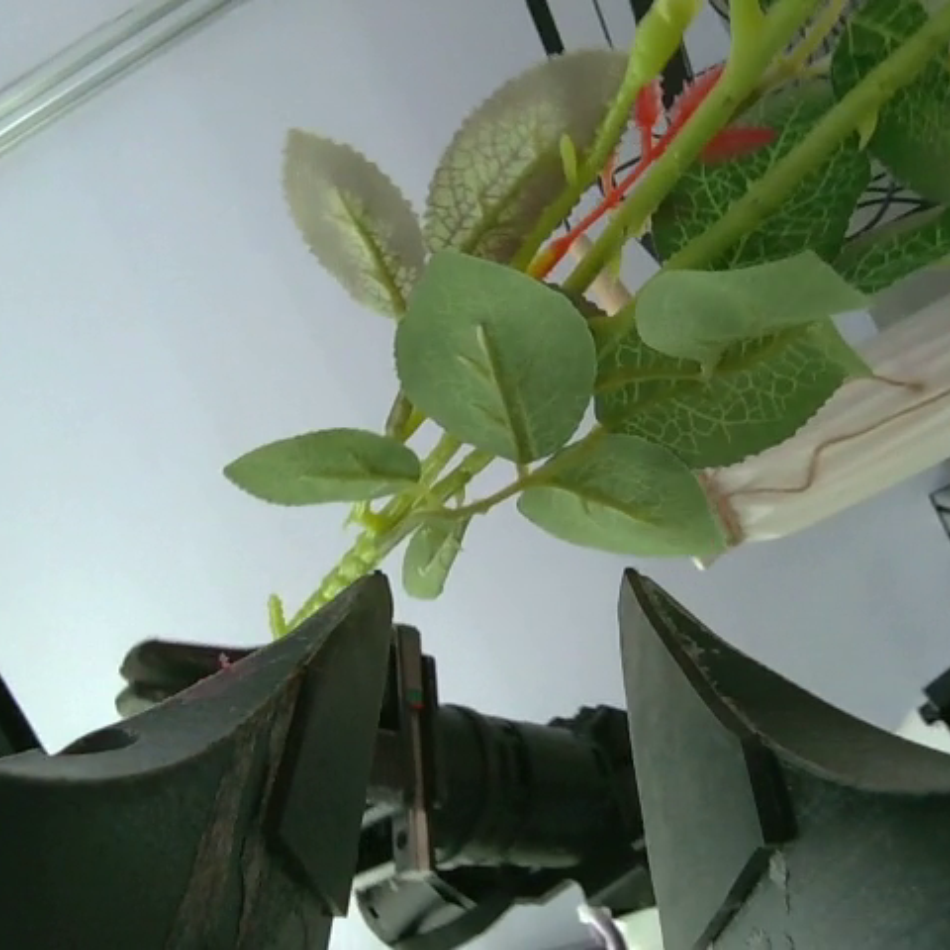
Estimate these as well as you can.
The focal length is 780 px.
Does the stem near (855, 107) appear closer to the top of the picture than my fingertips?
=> yes
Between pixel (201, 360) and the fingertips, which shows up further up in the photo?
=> pixel (201, 360)
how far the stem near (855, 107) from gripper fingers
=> about 10.2 cm
